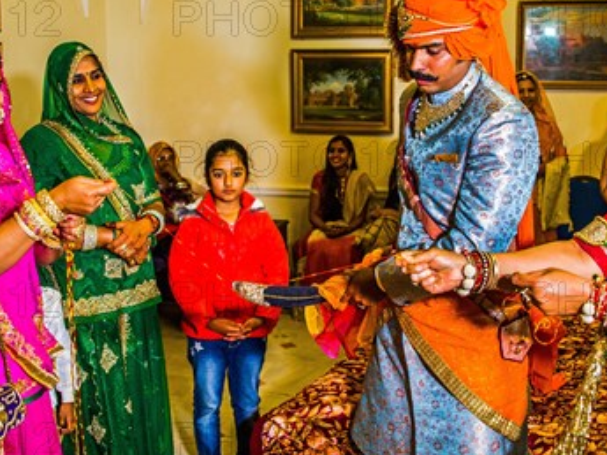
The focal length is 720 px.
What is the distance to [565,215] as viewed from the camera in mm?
5757

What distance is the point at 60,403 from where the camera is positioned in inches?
107

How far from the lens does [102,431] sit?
3.05 m

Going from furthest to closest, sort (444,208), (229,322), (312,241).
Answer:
1. (312,241)
2. (229,322)
3. (444,208)

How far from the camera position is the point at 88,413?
3.05 meters

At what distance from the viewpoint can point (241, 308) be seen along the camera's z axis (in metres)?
3.26

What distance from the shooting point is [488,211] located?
1887 mm

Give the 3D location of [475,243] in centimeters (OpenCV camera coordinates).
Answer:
(46, 4, 191)

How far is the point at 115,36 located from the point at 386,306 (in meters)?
5.30

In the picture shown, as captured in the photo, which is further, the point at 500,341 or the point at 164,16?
the point at 164,16

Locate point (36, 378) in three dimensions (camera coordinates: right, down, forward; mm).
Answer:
(-769, 436, 2147)

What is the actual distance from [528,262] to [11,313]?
1.47m

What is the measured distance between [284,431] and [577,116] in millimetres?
4639

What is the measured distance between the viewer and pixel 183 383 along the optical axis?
15.8 feet

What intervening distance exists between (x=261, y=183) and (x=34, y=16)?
99.8 inches

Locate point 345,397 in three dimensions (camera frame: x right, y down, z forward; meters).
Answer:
(0.18, 0.70, 2.98)

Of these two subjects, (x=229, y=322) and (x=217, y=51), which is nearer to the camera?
(x=229, y=322)

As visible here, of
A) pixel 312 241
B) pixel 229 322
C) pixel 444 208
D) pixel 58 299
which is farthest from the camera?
pixel 312 241

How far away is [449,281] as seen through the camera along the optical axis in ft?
5.89

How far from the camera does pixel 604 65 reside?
618 centimetres

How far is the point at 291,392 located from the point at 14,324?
2.72 meters

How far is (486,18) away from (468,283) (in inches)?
30.4

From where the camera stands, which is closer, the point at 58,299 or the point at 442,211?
the point at 442,211
